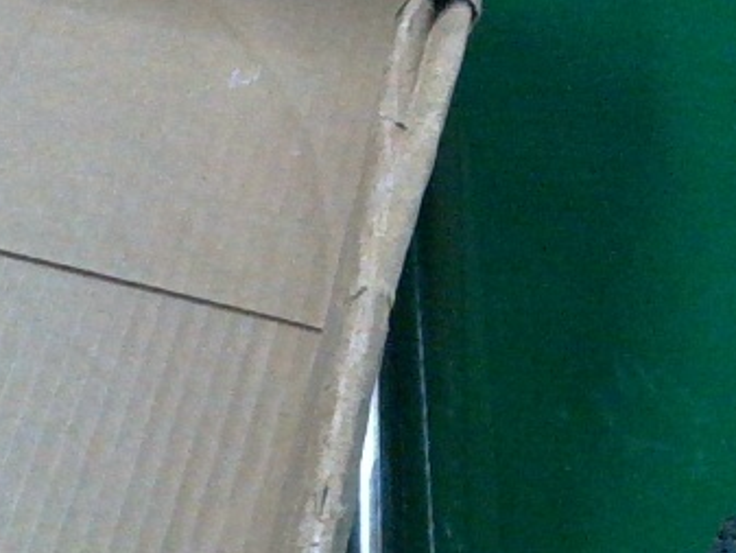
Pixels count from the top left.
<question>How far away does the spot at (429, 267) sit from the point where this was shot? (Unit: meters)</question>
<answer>0.311 m</answer>
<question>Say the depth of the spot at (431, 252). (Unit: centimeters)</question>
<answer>31.3 cm</answer>
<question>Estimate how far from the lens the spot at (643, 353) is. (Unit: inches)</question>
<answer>12.1 in</answer>
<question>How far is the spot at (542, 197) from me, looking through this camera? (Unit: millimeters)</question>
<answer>328 mm</answer>
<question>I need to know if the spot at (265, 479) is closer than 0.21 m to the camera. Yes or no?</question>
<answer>no</answer>
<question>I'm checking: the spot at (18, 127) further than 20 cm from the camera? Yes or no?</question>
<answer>yes</answer>
